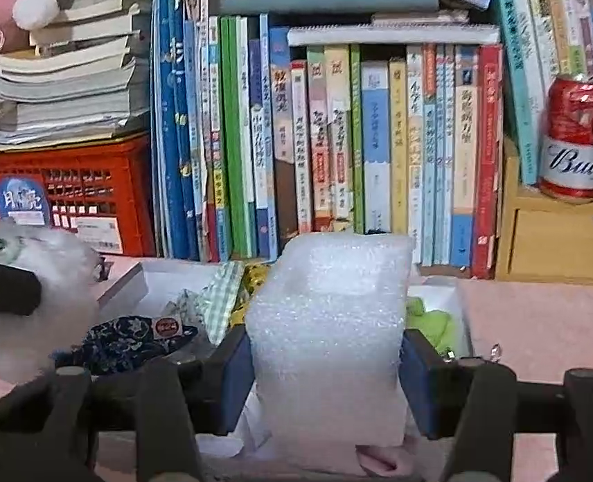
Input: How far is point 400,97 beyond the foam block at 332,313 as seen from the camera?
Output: 35.7 cm
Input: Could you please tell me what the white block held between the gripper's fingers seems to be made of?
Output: It seems to be made of foam.
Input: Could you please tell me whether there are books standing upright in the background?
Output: Yes, there is a row of books standing upright in the background.
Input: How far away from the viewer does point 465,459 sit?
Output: 6.4 cm
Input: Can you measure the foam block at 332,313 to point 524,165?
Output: 41.3 cm
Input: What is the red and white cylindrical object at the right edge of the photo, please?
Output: A Budweiser can.
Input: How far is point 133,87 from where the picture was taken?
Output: 48.1 cm
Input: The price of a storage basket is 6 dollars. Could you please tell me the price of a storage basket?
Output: The price of a storage basket is 6 dollars.
